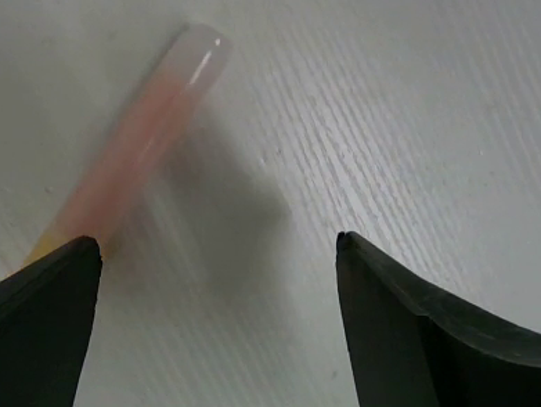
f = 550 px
How far away does the surface at <8, 245> sit from the point where this was shot in inches? Leave out the unit.

6.6

Camera distance of the blurred pink-and-yellow plastic marker at <137, 144> in inches? Leave out the unit.

6.6

what depth is the surface at <540, 191> at
Report lengths in inches. Leave out the unit.

7.6

I want the one farther from the camera, the surface at <487, 359> or the surface at <305, 74>.

surface at <305, 74>

